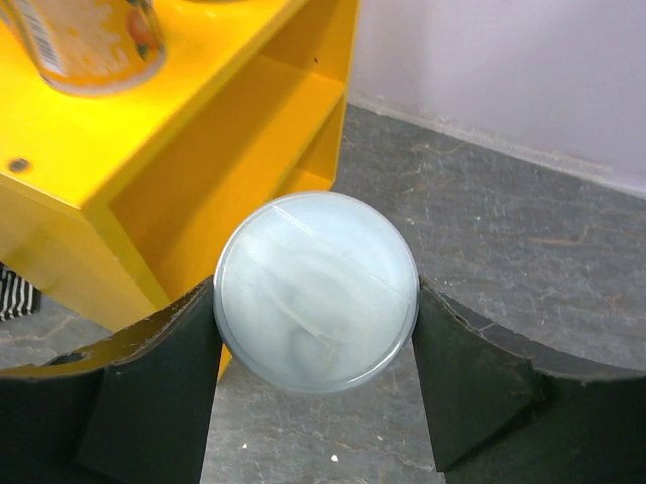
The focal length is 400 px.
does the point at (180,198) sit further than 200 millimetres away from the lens yes
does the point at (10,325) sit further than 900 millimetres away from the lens no
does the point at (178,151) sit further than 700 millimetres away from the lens no
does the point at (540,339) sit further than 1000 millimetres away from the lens no
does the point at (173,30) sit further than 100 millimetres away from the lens yes
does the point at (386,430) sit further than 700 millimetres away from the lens no
